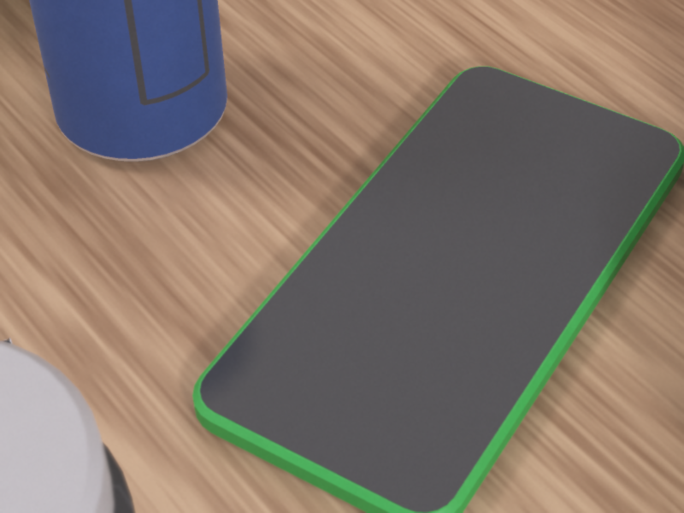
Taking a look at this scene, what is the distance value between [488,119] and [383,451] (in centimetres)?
12.4

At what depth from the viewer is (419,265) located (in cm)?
38.9

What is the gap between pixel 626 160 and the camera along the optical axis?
415mm

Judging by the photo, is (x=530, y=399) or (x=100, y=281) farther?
(x=100, y=281)

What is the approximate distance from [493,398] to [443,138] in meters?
0.096

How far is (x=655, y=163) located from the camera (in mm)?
414

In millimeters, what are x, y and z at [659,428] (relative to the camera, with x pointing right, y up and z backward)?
(80, -43, -361)

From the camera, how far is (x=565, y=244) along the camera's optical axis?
39.3cm

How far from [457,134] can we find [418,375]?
3.57 inches

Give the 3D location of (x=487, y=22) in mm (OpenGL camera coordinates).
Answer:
(48, 77, -472)

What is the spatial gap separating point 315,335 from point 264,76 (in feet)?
0.377

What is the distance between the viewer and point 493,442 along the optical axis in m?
0.349

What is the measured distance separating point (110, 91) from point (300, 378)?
103 millimetres

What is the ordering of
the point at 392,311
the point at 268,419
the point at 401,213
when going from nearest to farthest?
the point at 268,419 < the point at 392,311 < the point at 401,213

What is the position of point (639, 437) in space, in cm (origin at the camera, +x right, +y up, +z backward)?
(7.4, -4.5, -35.9)

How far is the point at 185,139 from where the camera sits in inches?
16.73

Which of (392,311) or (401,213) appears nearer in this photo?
(392,311)

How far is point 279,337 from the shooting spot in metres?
0.372

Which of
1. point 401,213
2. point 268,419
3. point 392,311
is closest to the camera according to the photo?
point 268,419

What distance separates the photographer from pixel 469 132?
42.4cm

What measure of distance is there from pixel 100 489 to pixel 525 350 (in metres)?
0.177

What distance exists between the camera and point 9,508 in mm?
208

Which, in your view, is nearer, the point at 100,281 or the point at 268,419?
the point at 268,419
